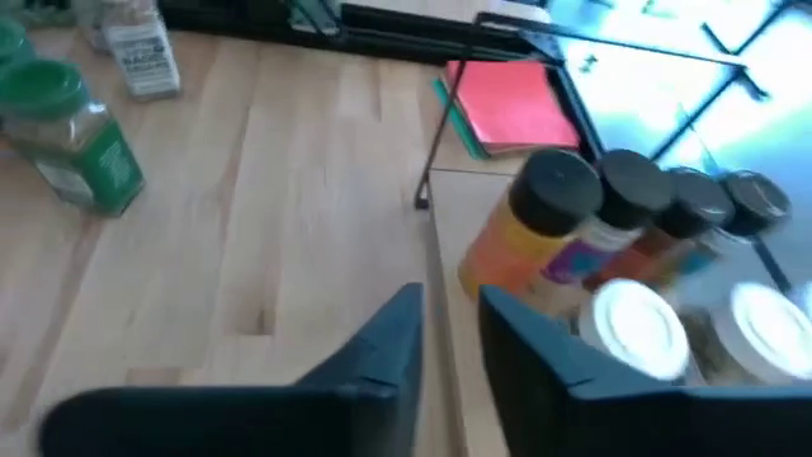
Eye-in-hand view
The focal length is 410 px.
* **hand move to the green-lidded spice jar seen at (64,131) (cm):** left by 22, up by 3, forward by 15
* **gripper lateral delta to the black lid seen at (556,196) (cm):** right by 6
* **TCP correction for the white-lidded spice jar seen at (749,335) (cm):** right by 14, down by 5
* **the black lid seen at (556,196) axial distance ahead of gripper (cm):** 10
